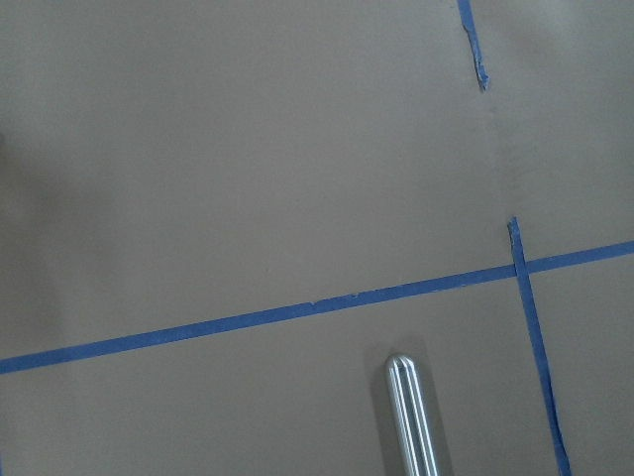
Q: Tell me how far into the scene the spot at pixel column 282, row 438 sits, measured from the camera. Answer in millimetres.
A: The camera is 332 mm from the spot at pixel column 282, row 438.
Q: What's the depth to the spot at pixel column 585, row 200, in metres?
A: It's roughly 0.372 m from the lens.
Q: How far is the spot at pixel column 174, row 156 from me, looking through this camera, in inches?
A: Depth: 13.6 in.
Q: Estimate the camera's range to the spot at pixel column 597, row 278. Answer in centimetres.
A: The depth is 36.7 cm.
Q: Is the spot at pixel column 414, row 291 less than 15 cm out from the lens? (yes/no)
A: no
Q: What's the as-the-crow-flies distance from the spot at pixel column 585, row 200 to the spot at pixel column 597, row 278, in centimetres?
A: That's roughly 6.3 cm.
